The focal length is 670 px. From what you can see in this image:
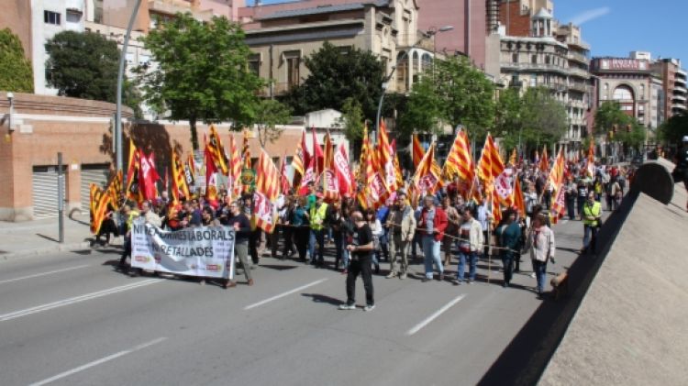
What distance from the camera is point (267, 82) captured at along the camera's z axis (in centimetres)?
2970

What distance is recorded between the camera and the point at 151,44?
1063 inches

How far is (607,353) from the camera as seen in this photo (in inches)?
169

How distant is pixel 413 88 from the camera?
1857 inches

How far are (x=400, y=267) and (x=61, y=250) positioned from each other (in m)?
10.0

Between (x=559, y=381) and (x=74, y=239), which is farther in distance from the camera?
(x=74, y=239)

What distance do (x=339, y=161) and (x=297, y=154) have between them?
81.5 inches

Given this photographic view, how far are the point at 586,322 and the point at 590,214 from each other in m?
13.2

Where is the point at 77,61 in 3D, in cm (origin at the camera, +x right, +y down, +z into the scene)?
(-2204, -1085, 5581)

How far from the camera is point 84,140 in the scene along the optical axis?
1064 inches

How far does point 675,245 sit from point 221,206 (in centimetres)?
1159

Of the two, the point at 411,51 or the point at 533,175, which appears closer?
the point at 533,175

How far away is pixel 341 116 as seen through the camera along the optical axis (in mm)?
43719

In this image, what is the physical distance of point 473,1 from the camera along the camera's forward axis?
74.8 meters

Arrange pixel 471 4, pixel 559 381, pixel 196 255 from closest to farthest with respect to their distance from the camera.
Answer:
pixel 559 381
pixel 196 255
pixel 471 4

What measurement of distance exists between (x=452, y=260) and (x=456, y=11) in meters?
63.6

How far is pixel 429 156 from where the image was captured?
1838 centimetres

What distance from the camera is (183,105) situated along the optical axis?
2712 centimetres

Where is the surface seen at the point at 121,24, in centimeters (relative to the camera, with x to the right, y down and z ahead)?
(-2421, -1837, 7344)

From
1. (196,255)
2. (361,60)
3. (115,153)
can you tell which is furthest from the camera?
(361,60)

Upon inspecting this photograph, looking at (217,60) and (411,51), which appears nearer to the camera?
(217,60)

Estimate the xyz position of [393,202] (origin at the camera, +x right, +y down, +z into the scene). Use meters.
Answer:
(1.16, 0.21, 15.70)

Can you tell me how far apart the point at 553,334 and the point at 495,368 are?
5.43 feet
